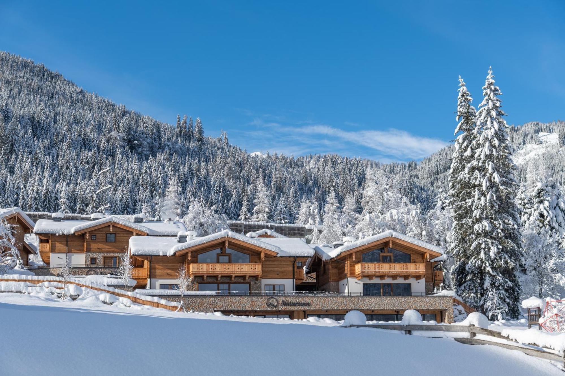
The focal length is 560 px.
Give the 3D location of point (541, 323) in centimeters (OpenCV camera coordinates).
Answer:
(1195, 629, 2605)

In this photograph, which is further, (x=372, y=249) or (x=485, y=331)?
(x=372, y=249)

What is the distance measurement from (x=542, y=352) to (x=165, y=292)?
79.7 feet

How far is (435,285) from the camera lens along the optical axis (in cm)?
4159

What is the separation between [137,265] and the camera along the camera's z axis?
4347 centimetres

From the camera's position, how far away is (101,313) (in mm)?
17875

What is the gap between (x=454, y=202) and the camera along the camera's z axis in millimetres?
43594

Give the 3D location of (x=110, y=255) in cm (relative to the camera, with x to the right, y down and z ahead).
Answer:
(-1486, 588, 4872)

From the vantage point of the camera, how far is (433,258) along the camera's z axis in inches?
1604

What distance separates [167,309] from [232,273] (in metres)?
9.94

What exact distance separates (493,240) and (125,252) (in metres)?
29.9

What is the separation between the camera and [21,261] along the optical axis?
147 ft

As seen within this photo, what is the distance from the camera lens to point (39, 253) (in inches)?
2092

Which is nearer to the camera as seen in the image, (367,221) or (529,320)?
(529,320)

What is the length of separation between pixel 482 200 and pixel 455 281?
623 centimetres

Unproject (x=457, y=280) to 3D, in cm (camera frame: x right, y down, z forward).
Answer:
(1274, 677, 4103)

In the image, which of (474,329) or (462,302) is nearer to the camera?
(474,329)

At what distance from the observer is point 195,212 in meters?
72.0

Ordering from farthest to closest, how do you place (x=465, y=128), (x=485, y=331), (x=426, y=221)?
(x=426, y=221)
(x=465, y=128)
(x=485, y=331)

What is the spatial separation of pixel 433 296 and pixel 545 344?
23.6 meters

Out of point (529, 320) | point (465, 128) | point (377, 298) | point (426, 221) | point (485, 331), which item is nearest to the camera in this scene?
point (485, 331)

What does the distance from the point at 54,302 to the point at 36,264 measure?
27736 mm

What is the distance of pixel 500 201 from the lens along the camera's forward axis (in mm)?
41250
